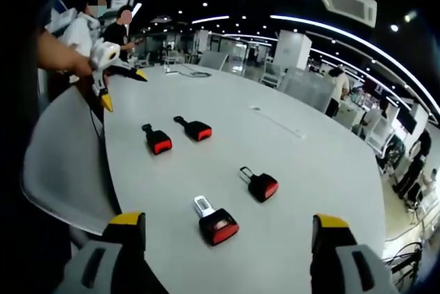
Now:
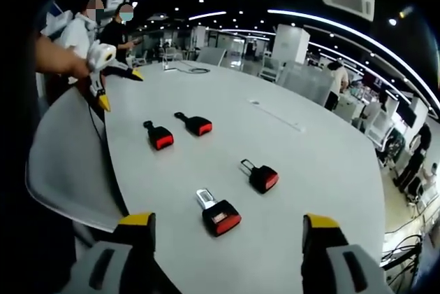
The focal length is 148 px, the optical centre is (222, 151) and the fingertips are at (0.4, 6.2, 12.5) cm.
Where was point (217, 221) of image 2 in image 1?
[215, 230]
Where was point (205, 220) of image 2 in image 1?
[202, 228]
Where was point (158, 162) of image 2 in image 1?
[156, 166]
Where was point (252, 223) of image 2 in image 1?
[251, 232]
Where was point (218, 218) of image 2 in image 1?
[217, 227]
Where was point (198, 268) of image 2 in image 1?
[194, 277]
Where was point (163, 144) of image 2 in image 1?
[161, 149]
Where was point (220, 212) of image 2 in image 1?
[217, 221]
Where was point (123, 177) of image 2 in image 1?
[120, 181]
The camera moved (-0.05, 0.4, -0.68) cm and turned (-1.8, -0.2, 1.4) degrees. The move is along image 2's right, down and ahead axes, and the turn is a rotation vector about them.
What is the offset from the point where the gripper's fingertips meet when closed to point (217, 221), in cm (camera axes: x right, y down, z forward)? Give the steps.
Same point in image 1: (215, 230)
Lens distortion: small
Corrected for the turn = (215, 230) rotated by (1.8, 0.2, -1.4) degrees = (217, 224)
Shift in y = 224 - 221 = 3 px, too small to triangulate
Estimated depth ≈ 20.1 cm
Right of the camera ≈ -0.7 cm
Down from the camera ≈ 10.3 cm
Offset = (right, down, depth) - fingertips = (-0.7, 10.3, 20.1) - (0.4, 6.2, 12.5) = (-1.1, 4.1, 7.6) cm
Is that point where the fingertips would close? no
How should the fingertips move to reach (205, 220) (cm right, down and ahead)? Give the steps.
Same point in image 1: (202, 228)
Lens distortion: small
Corrected for the turn = (202, 228) rotated by (1.8, 0.2, -1.4) degrees = (205, 223)
Shift in y = 223 - 220 = 3 px, too small to triangulate
Estimated depth ≈ 21.3 cm
Right of the camera ≈ -2.6 cm
Down from the camera ≈ 10.7 cm
Offset = (right, down, depth) - fingertips = (-2.6, 10.7, 21.3) - (0.4, 6.2, 12.5) = (-3.0, 4.5, 8.8) cm
Is that point where the fingertips would close? no
